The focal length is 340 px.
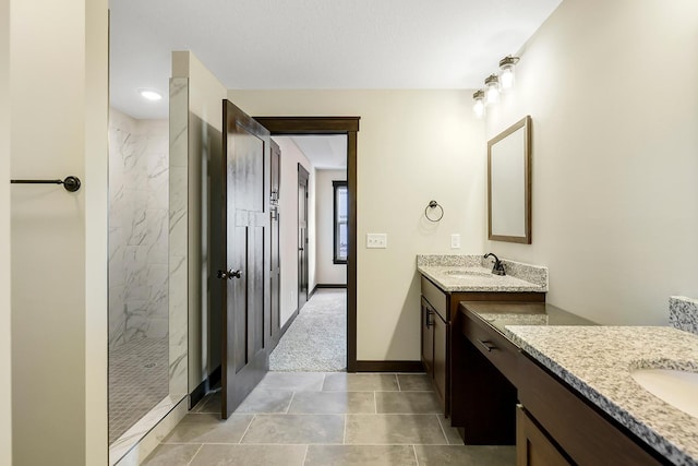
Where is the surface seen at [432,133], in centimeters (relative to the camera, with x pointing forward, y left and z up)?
(288, -72, 85)

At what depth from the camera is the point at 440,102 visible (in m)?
2.88

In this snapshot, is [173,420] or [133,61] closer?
[173,420]

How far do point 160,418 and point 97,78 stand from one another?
5.96 feet

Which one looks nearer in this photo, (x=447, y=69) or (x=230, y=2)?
(x=230, y=2)

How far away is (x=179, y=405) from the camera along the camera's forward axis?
216 cm

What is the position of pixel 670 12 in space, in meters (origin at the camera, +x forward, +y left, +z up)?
(1.20, -1.15, 0.79)

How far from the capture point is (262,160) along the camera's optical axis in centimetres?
275

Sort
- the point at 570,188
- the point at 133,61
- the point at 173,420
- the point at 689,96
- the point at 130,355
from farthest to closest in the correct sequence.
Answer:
the point at 130,355 → the point at 133,61 → the point at 173,420 → the point at 570,188 → the point at 689,96

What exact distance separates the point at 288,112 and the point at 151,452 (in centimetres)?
256

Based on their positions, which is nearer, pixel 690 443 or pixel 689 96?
pixel 690 443

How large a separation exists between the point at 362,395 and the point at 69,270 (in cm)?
197

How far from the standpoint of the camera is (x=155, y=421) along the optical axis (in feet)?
6.33

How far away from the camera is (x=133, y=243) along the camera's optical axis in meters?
3.50

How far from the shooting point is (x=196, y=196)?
7.70 ft

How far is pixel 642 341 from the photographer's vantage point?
1.03 m

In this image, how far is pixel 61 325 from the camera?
1280 mm

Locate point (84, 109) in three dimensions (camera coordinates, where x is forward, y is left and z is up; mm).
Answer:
(1274, 1005, 468)

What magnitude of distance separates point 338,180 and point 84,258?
5795mm

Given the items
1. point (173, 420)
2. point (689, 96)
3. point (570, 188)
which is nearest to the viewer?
point (689, 96)

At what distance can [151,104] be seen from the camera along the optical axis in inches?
126

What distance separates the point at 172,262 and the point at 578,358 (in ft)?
7.32

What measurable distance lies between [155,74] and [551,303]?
3.24 meters
